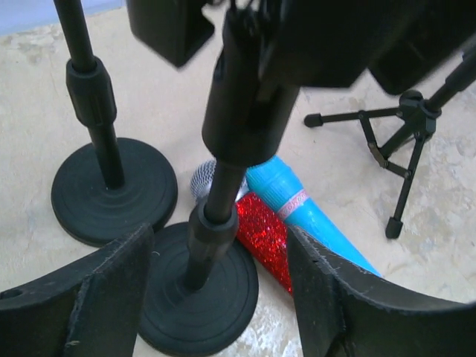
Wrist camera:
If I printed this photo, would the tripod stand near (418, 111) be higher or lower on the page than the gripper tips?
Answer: In the photo, the tripod stand near (418, 111) appears higher than the gripper tips.
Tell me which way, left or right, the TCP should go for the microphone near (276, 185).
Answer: For the microphone near (276, 185), it's right.
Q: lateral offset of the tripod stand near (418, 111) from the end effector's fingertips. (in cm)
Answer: That's 17.9 cm right.
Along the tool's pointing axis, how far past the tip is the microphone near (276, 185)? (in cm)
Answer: 10.9 cm along the approach axis.
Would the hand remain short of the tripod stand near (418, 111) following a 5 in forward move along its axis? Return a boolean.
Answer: true
